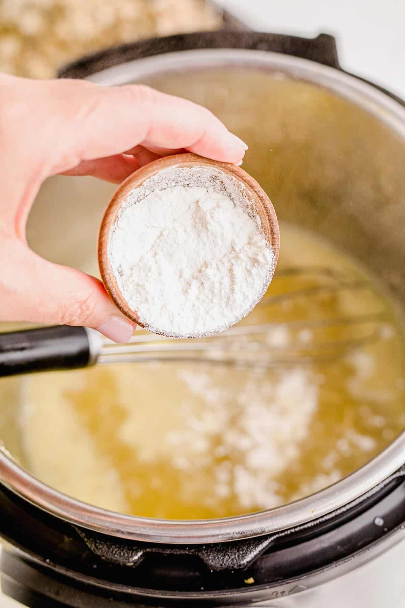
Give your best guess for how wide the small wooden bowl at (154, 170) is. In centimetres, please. 5.9 cm
